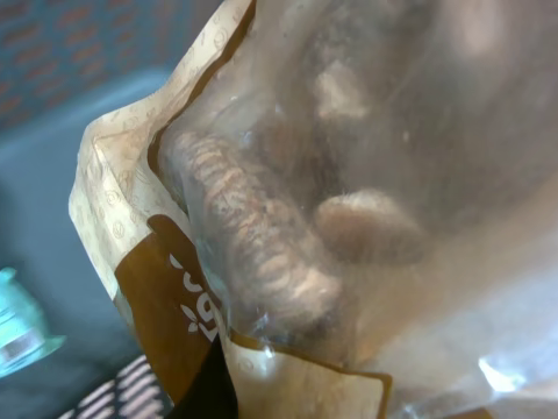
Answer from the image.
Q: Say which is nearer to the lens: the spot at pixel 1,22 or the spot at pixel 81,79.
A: The spot at pixel 1,22
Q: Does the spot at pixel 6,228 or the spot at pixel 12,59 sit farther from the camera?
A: The spot at pixel 6,228
